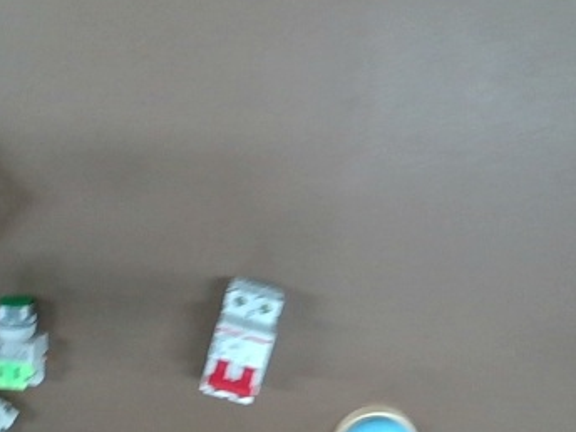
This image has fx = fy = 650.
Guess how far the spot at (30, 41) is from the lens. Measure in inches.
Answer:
17.7 in
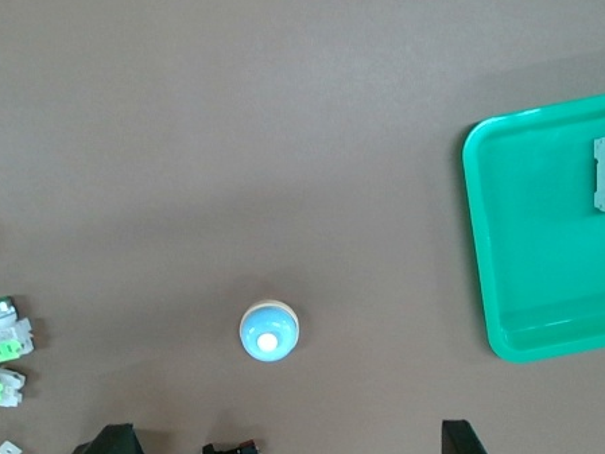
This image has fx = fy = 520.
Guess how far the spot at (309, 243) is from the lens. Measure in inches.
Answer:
21.8 in
